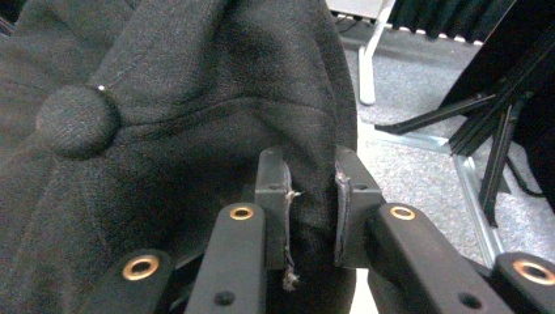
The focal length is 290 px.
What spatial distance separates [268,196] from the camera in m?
0.077

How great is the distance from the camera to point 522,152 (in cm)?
124.4

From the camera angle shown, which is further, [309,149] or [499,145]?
[499,145]

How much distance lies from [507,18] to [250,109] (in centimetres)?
117.9

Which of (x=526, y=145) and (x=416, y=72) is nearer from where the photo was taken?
(x=526, y=145)

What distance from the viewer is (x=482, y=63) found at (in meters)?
1.020

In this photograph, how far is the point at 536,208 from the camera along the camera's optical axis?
110.0 centimetres

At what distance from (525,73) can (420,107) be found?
1.664ft

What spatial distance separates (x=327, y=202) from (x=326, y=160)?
0.013 m

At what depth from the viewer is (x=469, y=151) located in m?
1.206

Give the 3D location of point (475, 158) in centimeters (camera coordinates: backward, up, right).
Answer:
(-121.6, -1.0, 85.6)

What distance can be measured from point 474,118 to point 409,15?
3.362ft

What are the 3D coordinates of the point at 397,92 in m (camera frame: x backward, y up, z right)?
(-1.480, 0.336, 0.628)

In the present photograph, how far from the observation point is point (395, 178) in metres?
1.115

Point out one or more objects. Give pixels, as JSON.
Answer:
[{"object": "little button", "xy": [77, 121]}]

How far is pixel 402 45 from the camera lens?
1811mm

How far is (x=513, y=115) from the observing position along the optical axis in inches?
40.19

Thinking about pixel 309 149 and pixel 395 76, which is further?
pixel 395 76
